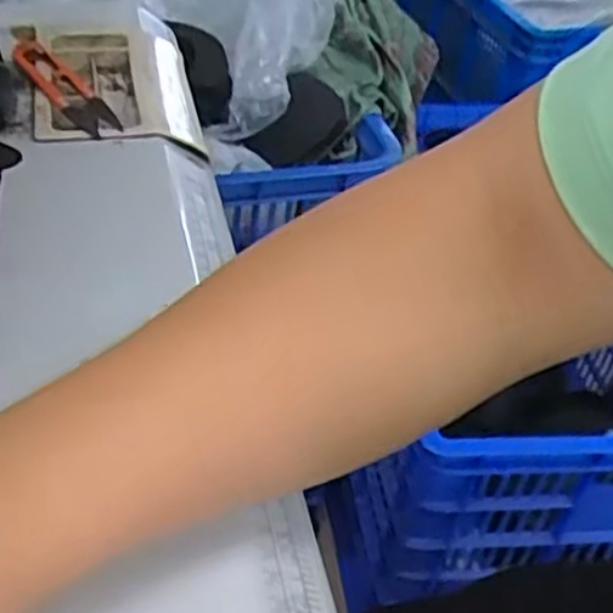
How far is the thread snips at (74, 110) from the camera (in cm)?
52.1
